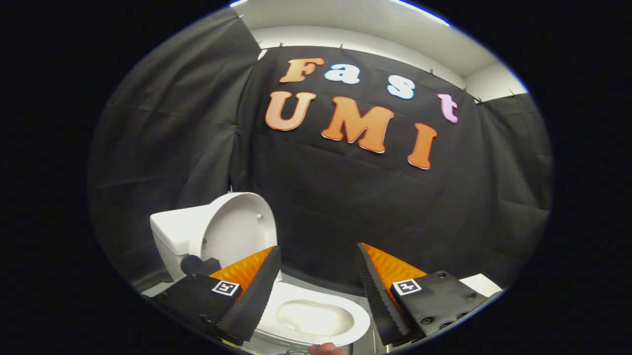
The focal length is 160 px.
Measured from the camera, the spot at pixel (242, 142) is 123 cm away.
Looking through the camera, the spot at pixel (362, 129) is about 102 cm away.
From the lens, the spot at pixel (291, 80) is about 111 cm away.
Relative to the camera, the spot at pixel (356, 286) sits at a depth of 105 cm.
